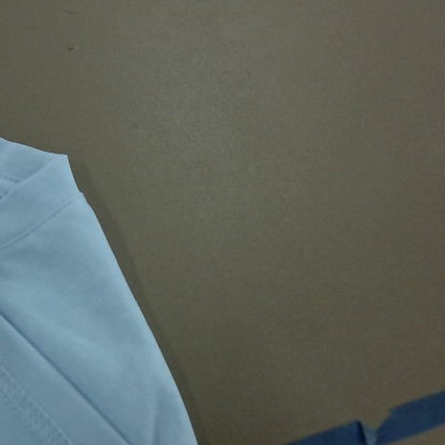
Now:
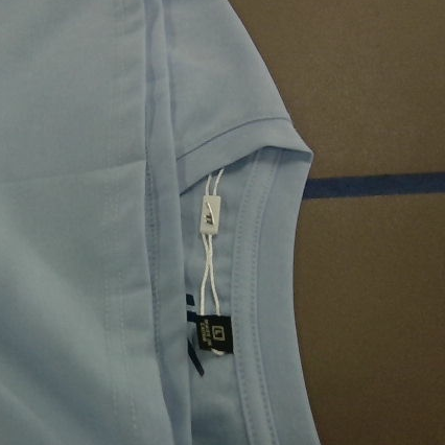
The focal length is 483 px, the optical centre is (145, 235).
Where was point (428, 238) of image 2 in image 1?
out of view
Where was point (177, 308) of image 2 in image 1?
out of view
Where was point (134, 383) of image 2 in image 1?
out of view
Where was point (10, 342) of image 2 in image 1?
out of view
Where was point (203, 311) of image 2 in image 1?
out of view
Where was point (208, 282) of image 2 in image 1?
out of view
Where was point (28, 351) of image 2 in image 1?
out of view
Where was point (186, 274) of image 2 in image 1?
out of view
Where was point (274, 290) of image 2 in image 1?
out of view
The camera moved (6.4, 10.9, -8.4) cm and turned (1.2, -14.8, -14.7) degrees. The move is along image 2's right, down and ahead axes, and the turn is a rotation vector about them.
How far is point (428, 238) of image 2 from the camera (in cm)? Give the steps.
Same point in image 1: out of view, so can't triangulate
Depth ~ 19.8 cm
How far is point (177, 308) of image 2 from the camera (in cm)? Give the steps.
Same point in image 1: out of view, so can't triangulate
Depth ~ 20.2 cm
